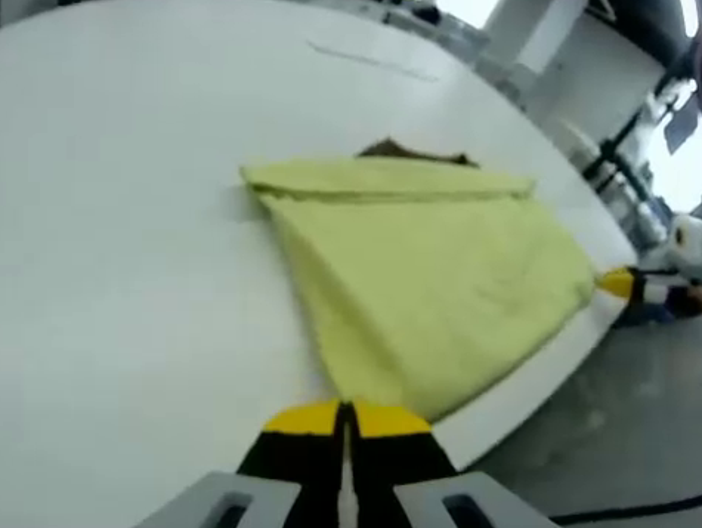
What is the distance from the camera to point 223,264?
16.4 cm

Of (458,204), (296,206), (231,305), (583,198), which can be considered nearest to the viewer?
(231,305)

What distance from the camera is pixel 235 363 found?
136mm

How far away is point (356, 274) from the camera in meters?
0.174

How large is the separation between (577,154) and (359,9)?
1.956m

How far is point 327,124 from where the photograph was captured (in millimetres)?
293

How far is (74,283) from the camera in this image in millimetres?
119

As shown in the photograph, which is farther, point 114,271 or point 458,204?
point 458,204

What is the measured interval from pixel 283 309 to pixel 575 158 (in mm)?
2495

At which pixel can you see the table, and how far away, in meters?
(80,292), 0.119 meters

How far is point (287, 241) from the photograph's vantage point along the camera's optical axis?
176mm

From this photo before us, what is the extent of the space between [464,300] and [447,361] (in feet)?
0.177

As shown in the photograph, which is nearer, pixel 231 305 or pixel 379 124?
pixel 231 305

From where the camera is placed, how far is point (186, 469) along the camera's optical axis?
98 millimetres

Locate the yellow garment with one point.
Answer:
(427, 277)

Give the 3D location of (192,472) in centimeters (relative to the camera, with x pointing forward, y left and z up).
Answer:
(9.9, 6.6, -8.8)

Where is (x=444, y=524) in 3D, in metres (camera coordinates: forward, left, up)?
(0.046, -0.020, -0.054)

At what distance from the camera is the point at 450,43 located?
2.092m

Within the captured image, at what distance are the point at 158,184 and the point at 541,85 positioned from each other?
539.7cm
